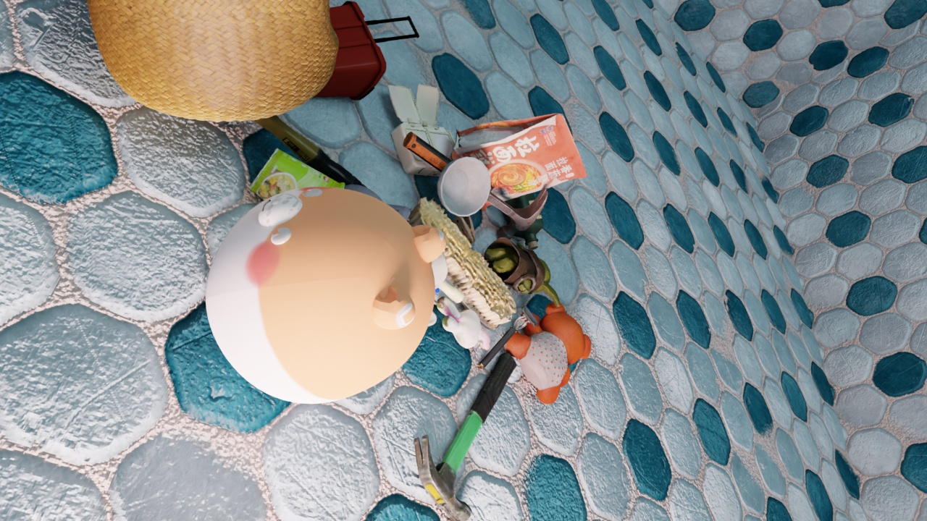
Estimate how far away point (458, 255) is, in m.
1.149
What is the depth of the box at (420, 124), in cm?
127.3
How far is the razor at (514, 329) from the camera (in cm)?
117.6
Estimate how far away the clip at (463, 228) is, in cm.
126.9
